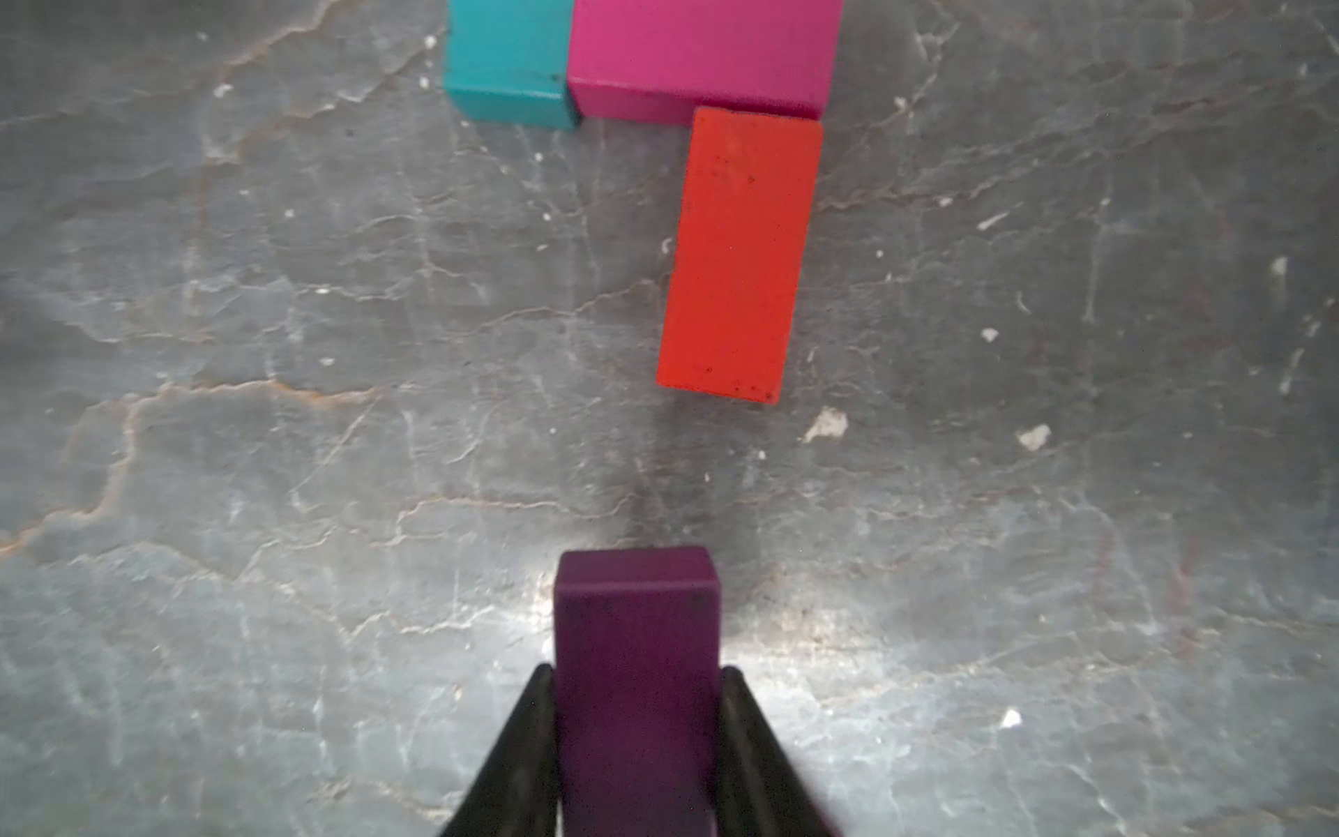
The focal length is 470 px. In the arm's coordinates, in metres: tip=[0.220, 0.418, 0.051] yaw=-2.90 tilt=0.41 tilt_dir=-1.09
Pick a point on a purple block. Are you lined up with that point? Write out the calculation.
Purple block: pixel (639, 638)
Going straight down, the gripper lands at: (652, 687)
Gap right in the picture ≈ -0.001 m
Gap up in the picture ≈ 0.018 m
Picture right, in the arm's axes = (cos(yaw), sin(yaw)) = (cos(-2.90), sin(-2.90)) = (-0.971, -0.239)
Picture up, in the arm's axes = (-sin(yaw), cos(yaw)) = (0.239, -0.971)
Move = gap right × picture right + gap up × picture up = -0.001 × (-0.971, -0.239) + 0.018 × (0.239, -0.971) = (0.005, -0.017) m
Goal = tip + move = (0.220, 0.418) + (0.005, -0.017) = (0.225, 0.401) m
Distance to move = √(0.005² + (-0.017)²) = 0.018 m
Lined up (within 0.02 m)? 0.018 < 0.02, so yes
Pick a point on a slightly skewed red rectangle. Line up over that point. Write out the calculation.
Slightly skewed red rectangle: pixel (735, 254)
Going straight down, the gripper lands at: (652, 687)
Gap right in the picture ≈ 0.017 m
Gap up in the picture ≈ 0.085 m
Picture right, in the arm's axes = (cos(yaw), sin(yaw)) = (cos(-2.90), sin(-2.90)) = (-0.971, -0.239)
Picture up, in the arm's axes = (-sin(yaw), cos(yaw)) = (0.239, -0.971)
Move = gap right × picture right + gap up × picture up = 0.017 × (-0.971, -0.239) + 0.085 × (0.239, -0.971) = (0.004, -0.087) m
Goal = tip + move = (0.220, 0.418) + (0.004, -0.087) = (0.224, 0.331) m
Distance to move = √(0.004² + (-0.087)²) = 0.087 m
Lined up already (within 0.02 m)? 0.087 ≥ 0.02, so no
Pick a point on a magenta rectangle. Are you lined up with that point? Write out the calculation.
Magenta rectangle: pixel (702, 50)
Going straight down, the gripper lands at: (652, 687)
Gap right in the picture ≈ 0.009 m
Gap up in the picture ≈ 0.129 m
Picture right, in the arm's axes = (cos(yaw), sin(yaw)) = (cos(-2.90), sin(-2.90)) = (-0.971, -0.239)
Picture up, in the arm's axes = (-sin(yaw), cos(yaw)) = (0.239, -0.971)
Move = gap right × picture right + gap up × picture up = 0.009 × (-0.971, -0.239) + 0.129 × (0.239, -0.971) = (0.022, -0.127) m
Goal = tip + move = (0.220, 0.418) + (0.022, -0.127) = (0.242, 0.291) m
Distance to move = √(0.022² + (-0.127)²) = 0.129 m
Lined up (within 0.02 m)? 0.129 ≥ 0.02, so no
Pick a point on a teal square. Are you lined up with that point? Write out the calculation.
Teal square: pixel (507, 64)
Going straight down, the gripper lands at: (652, 687)
Gap right in the picture ≈ -0.038 m
Gap up in the picture ≈ 0.128 m
Picture right, in the arm's axes = (cos(yaw), sin(yaw)) = (cos(-2.90), sin(-2.90)) = (-0.971, -0.239)
Picture up, in the arm's axes = (-sin(yaw), cos(yaw)) = (0.239, -0.971)
Move = gap right × picture right + gap up × picture up = -0.038 × (-0.971, -0.239) + 0.128 × (0.239, -0.971) = (0.067, -0.115) m
Goal = tip + move = (0.220, 0.418) + (0.067, -0.115) = (0.287, 0.303) m
Distance to move = √(0.067² + (-0.115)²) = 0.133 m
Lined up (within 0.02 m)? 0.133 ≥ 0.02, so no
